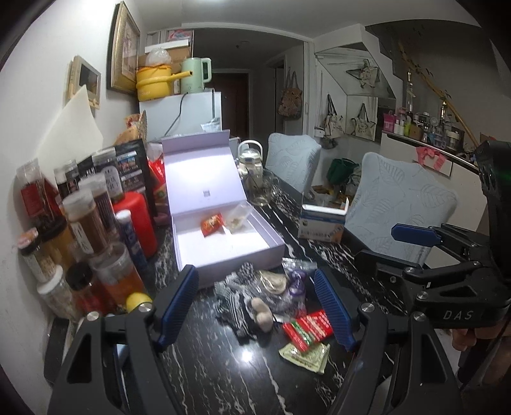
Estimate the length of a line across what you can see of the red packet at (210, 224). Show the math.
Physical size ≈ 6.5 cm
Edges: (201, 229), (223, 219)
Size in the image = √((223 - 201)² + (229 - 219)²) = 24 px
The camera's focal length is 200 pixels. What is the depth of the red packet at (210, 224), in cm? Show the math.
Distance from the camera = focal length × physical size / size in the image = 200 × 6.5 / 24 = 54.2 cm
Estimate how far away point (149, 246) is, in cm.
42.5
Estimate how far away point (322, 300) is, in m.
0.10
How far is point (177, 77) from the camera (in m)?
0.83
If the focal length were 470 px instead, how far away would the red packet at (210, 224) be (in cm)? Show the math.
Distance from the camera = focal length × physical size / size in the image = 470 × 6.5 / 24 = 127.3 cm
